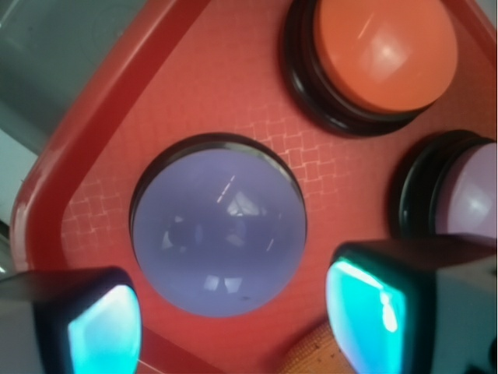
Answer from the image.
Measure the width of the purple button @ x=219, y=232 from the image. Report lengths in cm. Digits only. Answer: 7.0
Estimate the camera's range to the purple button @ x=219, y=232. Report lengths in cm. Digits only. Answer: 10.0
